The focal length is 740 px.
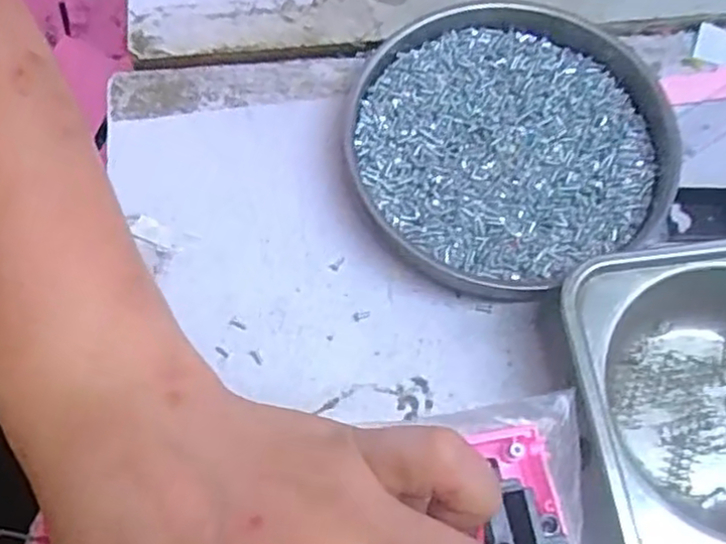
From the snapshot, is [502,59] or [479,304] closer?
[479,304]

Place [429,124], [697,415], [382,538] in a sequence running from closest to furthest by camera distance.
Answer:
[382,538] < [697,415] < [429,124]

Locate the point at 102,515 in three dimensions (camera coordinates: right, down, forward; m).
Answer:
(-0.067, 0.062, 0.185)

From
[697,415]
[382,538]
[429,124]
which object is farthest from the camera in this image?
[429,124]

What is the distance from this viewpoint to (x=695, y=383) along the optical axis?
0.976 ft

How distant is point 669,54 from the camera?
36.2 cm

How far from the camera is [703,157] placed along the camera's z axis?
0.339 m

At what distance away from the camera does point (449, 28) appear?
0.344m

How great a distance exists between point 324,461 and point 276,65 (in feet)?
0.715

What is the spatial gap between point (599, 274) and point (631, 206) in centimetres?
5.4

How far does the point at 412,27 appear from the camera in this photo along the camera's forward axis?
33.1 cm

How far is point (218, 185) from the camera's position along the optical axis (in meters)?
0.327

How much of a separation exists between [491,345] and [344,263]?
2.75 inches

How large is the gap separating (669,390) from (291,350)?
5.93 inches

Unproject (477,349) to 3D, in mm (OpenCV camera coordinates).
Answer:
(47, 32, 304)

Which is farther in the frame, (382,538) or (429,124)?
(429,124)

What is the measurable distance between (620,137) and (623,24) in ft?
0.217

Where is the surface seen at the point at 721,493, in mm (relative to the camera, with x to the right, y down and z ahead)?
(135, 84, 283)

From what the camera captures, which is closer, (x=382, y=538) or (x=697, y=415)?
(x=382, y=538)

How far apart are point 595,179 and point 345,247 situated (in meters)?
0.112

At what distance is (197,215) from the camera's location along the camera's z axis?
0.320 metres

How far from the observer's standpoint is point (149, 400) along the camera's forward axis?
0.202m

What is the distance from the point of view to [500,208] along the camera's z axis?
319 mm
